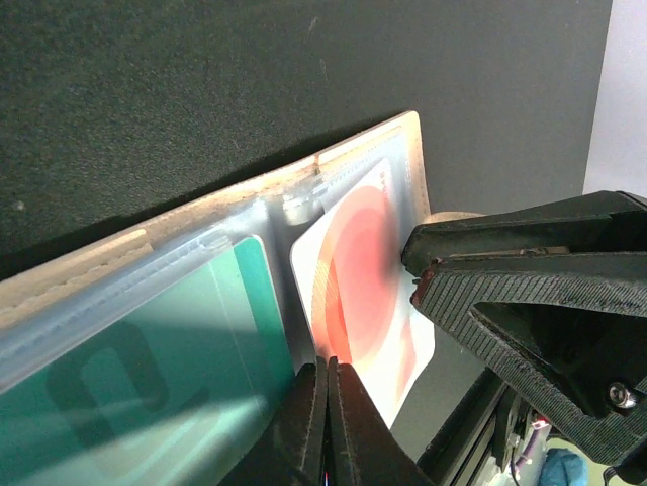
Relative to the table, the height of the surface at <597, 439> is 7 centimeters.
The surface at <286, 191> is 0 centimeters above the table.
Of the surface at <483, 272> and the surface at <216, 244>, the surface at <483, 272> is higher.
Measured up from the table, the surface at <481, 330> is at 4 centimeters.
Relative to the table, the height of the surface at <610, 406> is 7 centimeters.
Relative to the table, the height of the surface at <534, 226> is 4 centimeters.
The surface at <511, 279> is 4 centimeters above the table.
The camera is 7 centimeters above the table.
